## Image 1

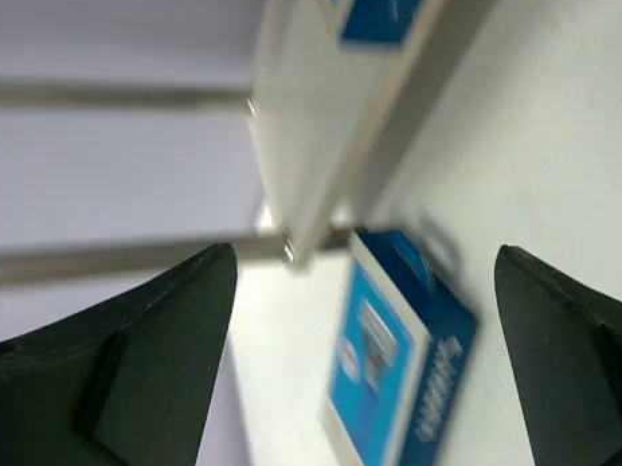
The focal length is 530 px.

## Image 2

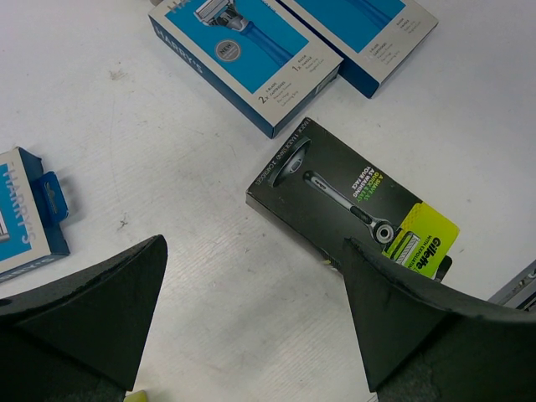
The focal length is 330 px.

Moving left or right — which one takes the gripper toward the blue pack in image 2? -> left
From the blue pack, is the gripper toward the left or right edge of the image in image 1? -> left
